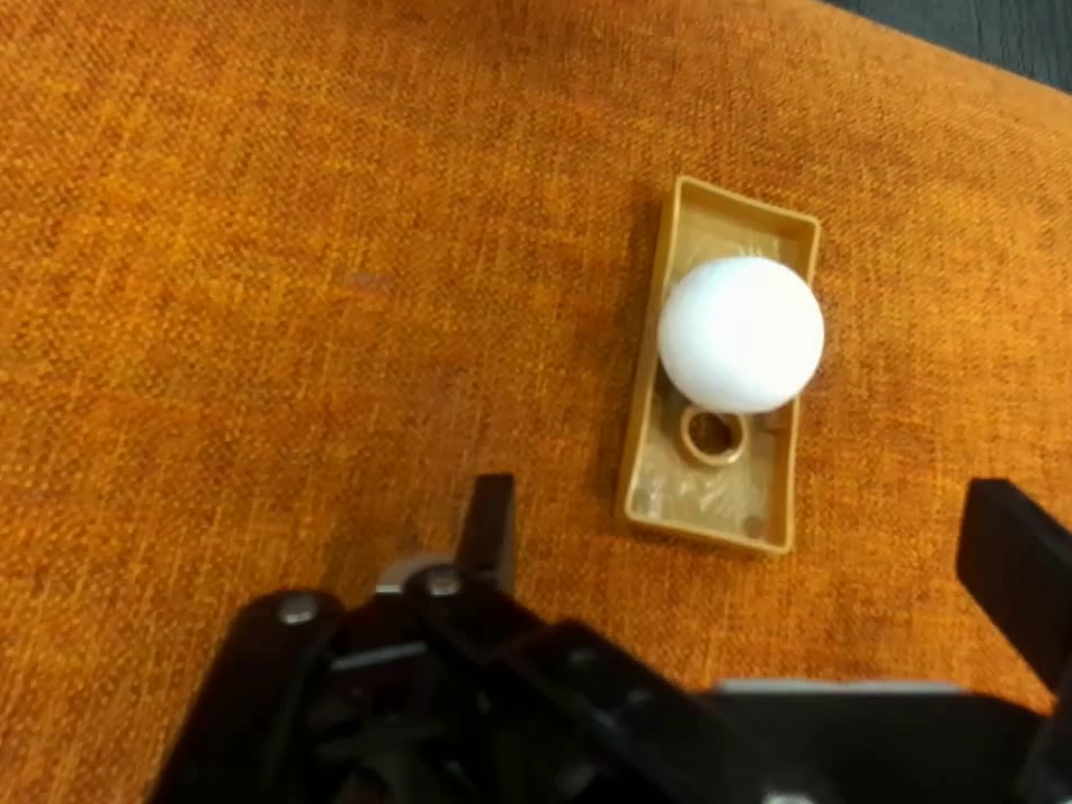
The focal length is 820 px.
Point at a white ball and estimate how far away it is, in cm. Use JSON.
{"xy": [742, 319], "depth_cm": 17.8}
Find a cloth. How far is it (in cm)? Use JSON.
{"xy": [265, 219], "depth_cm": 18.4}
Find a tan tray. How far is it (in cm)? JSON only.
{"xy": [711, 493], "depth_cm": 19.5}
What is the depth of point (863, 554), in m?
0.204
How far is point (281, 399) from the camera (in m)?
0.175
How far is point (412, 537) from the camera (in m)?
0.176
